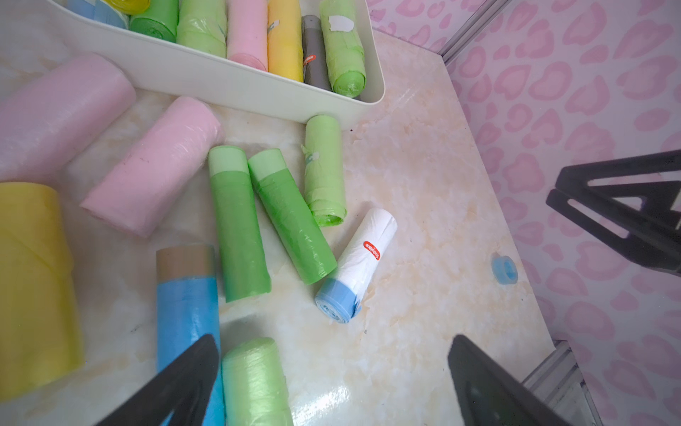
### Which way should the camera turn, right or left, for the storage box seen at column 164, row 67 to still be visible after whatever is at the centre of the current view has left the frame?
Left

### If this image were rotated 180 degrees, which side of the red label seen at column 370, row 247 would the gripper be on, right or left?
Right

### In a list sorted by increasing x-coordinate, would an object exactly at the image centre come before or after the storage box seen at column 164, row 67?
After

